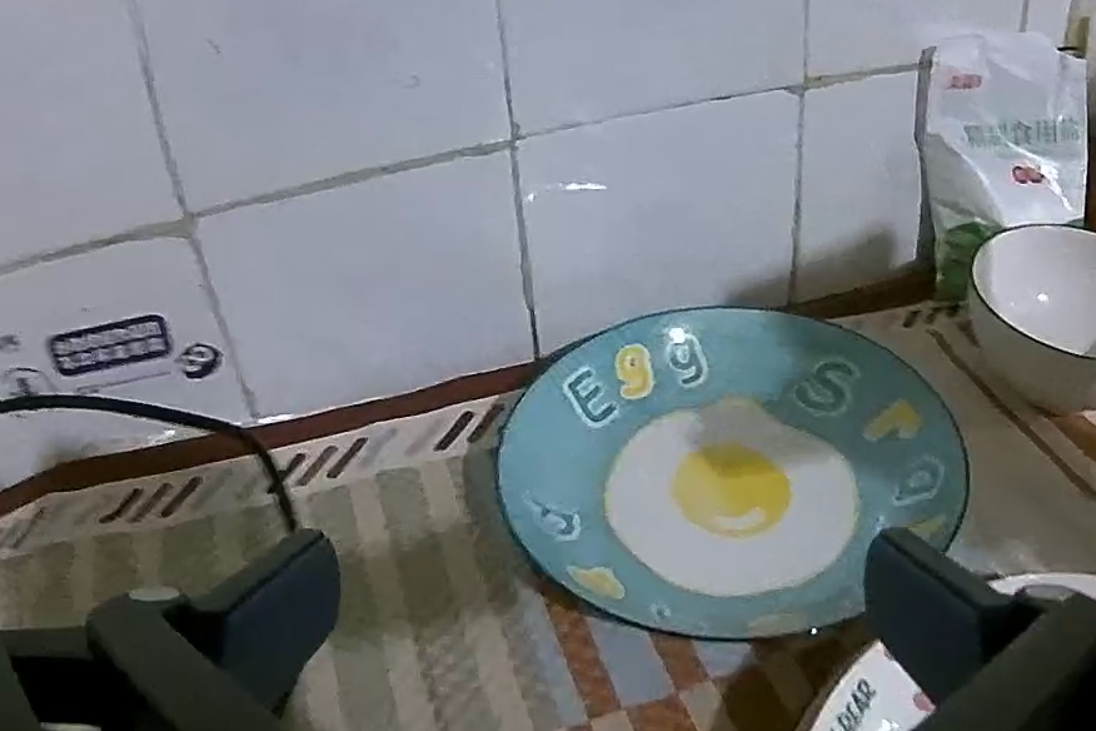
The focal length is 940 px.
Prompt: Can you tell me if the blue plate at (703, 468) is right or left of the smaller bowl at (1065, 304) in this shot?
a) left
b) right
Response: a

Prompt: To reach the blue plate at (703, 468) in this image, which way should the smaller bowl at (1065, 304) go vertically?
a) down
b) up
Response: a

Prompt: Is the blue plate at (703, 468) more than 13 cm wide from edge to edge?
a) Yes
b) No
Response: a

